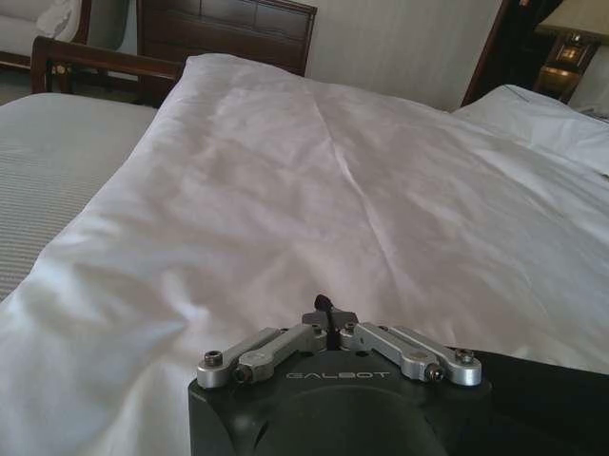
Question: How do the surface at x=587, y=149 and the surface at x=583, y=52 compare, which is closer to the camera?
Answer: The surface at x=587, y=149

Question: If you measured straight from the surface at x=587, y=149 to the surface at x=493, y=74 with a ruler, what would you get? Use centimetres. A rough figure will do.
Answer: 264 cm

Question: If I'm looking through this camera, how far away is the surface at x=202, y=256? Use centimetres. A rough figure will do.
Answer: 32 cm

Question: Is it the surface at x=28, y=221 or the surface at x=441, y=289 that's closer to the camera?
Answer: The surface at x=441, y=289

